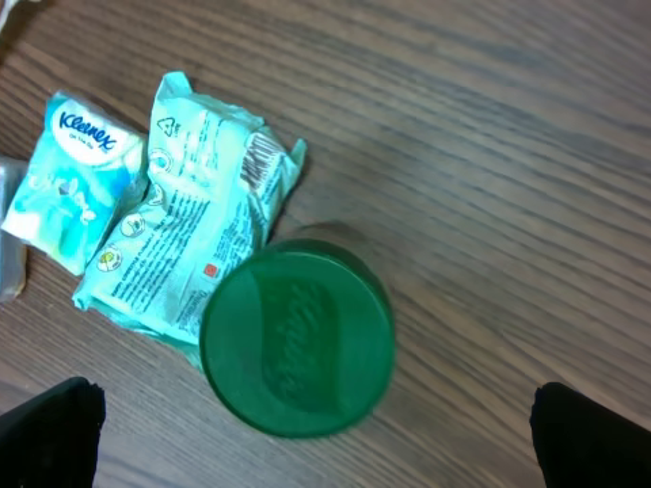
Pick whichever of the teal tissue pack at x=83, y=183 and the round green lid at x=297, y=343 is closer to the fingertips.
Nearer: the round green lid
